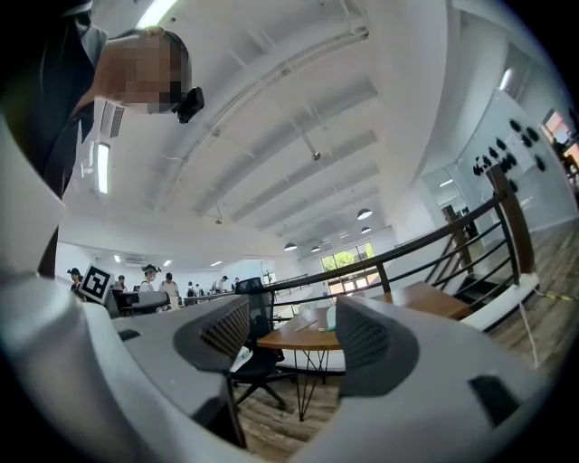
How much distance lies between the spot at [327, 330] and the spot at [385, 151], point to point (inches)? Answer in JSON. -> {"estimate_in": 169.4}
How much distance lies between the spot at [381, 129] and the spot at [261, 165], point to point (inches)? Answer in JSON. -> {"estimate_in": 124.7}
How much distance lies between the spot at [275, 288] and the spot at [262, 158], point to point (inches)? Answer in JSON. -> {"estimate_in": 107.0}
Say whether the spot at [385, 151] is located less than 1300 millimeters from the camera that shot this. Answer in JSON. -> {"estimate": false}
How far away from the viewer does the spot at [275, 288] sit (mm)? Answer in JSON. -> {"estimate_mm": 1438}
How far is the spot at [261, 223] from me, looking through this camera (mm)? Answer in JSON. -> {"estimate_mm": 6169}
